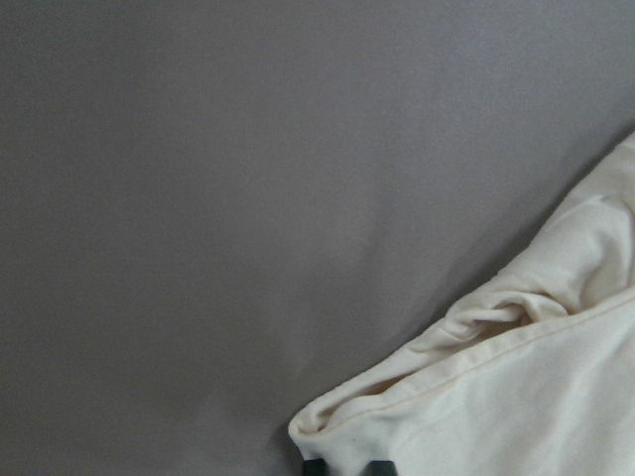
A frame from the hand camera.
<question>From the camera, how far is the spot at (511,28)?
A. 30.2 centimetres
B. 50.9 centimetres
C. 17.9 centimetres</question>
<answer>C. 17.9 centimetres</answer>
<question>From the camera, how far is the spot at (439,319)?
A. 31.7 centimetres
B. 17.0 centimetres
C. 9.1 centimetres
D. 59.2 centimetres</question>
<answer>B. 17.0 centimetres</answer>
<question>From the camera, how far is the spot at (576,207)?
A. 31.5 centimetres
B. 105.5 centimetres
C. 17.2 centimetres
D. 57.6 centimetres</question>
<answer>C. 17.2 centimetres</answer>
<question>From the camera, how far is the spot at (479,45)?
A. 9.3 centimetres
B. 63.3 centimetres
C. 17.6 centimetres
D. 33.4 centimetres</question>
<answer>C. 17.6 centimetres</answer>
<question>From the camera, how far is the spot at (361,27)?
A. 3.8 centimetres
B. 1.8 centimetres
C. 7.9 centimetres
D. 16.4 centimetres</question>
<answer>D. 16.4 centimetres</answer>
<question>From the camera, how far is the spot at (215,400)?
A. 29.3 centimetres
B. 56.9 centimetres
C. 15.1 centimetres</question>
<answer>C. 15.1 centimetres</answer>
